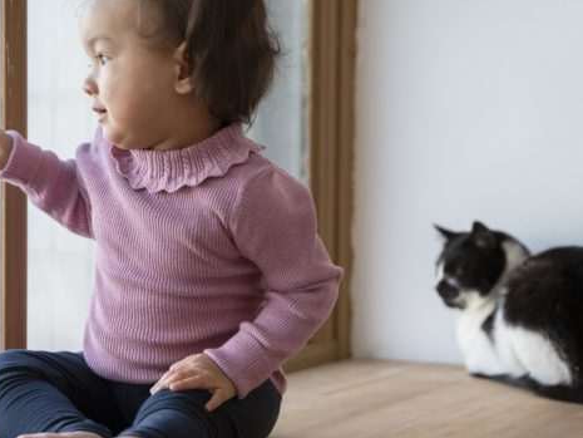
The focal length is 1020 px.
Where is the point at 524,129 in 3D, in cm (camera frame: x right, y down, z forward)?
(42, -16, 186)

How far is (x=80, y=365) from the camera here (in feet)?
3.85

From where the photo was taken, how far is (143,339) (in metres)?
1.14

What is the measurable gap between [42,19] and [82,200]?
0.24m

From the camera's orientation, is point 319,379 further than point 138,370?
Yes

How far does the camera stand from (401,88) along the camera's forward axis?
1.97 meters

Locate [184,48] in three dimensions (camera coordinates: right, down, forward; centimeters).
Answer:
(-12, -19, 111)

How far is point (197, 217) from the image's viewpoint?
3.69 feet

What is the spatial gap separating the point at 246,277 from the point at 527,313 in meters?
0.58

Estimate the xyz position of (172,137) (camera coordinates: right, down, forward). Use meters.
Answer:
(-0.14, -0.09, 1.16)

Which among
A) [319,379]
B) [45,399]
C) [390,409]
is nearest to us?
[45,399]

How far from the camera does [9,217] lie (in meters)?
1.23

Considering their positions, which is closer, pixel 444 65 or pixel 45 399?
pixel 45 399

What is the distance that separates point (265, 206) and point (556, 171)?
87 cm

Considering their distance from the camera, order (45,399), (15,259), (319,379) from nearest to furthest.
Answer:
(45,399)
(15,259)
(319,379)

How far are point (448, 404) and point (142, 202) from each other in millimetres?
617

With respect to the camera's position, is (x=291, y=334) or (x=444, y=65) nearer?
(x=291, y=334)

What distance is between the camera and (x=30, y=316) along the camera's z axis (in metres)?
1.31

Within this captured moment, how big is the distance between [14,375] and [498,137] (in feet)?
3.61

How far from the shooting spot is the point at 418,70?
1956mm

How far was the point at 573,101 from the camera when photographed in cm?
181

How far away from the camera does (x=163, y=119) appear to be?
1140mm

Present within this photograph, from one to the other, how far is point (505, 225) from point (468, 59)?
32 cm
